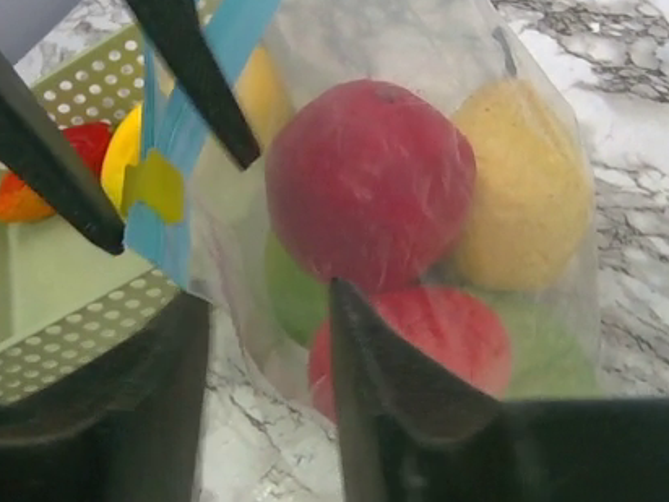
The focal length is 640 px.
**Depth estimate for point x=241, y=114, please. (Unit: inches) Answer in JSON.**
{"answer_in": 5}

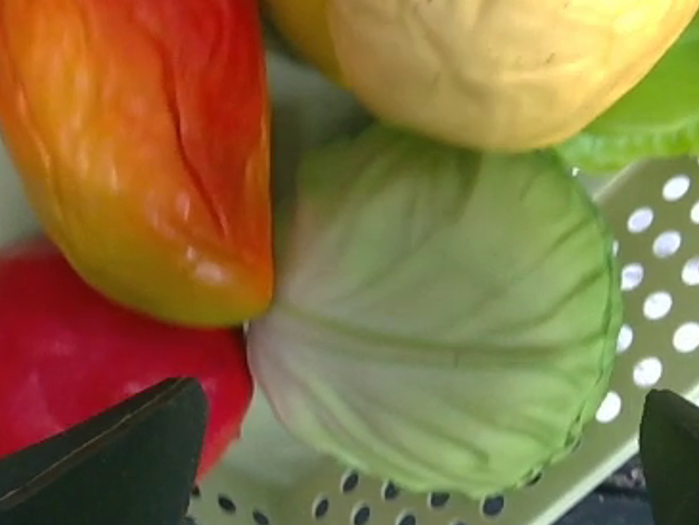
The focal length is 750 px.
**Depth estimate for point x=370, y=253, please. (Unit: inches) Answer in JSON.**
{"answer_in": 7}

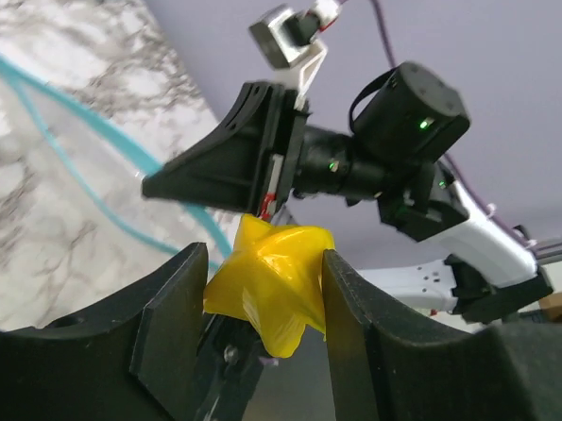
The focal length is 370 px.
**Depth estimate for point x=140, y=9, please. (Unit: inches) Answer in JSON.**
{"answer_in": 26}

